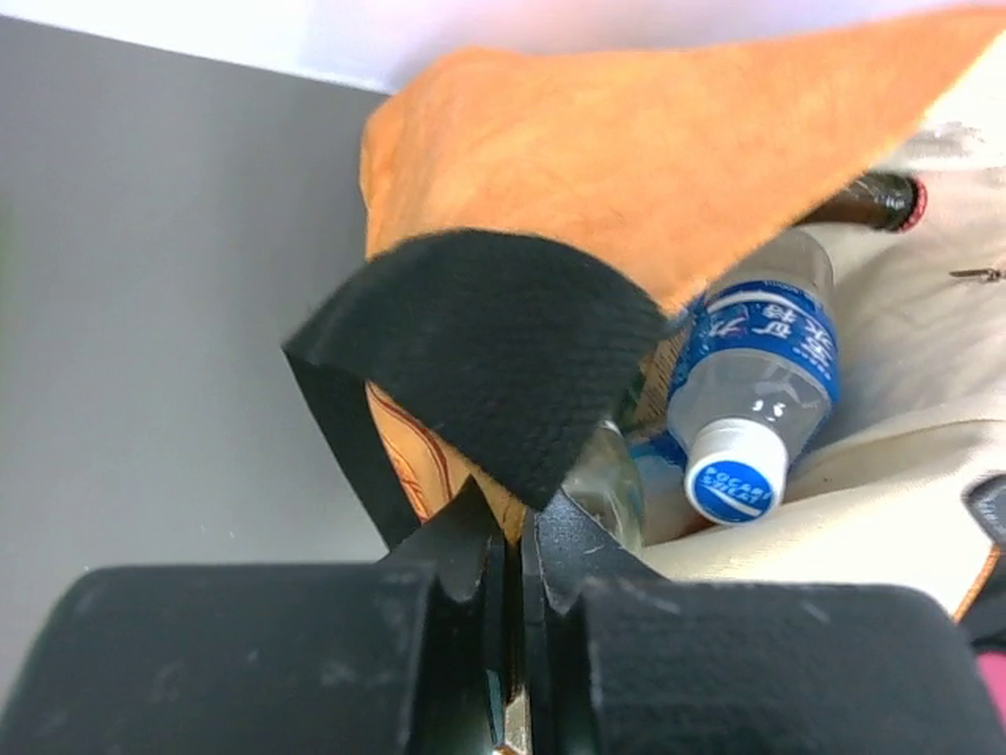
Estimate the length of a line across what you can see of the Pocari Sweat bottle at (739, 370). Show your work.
True size ~ 5.7 cm
Edge pixels: (683, 350), (833, 405)
Size in pixels = sqrt((833 - 683)**2 + (405 - 350)**2) = 160 px
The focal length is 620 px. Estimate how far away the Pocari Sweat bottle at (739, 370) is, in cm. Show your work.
Distance = focal length * true size / size in pixels = 620 * 5.7 / 160 = 22.1 cm
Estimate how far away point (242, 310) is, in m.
0.331
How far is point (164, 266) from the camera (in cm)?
31.8
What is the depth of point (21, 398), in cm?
29.1
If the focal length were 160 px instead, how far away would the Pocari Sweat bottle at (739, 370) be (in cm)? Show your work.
Distance = focal length * true size / size in pixels = 160 * 5.7 / 160 = 5.7 cm
